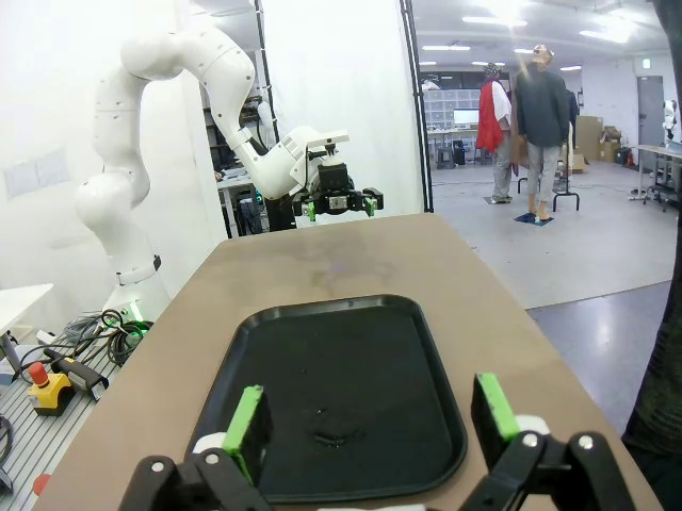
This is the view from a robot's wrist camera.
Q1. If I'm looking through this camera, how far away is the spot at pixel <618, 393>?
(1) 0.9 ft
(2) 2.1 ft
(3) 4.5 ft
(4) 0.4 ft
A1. (3) 4.5 ft

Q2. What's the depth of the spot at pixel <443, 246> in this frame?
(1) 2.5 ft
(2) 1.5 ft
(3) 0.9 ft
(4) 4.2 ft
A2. (1) 2.5 ft

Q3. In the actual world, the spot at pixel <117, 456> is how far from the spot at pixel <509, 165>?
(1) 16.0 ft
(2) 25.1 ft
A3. (1) 16.0 ft

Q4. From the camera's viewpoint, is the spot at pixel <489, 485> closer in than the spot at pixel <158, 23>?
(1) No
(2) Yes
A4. (2) Yes

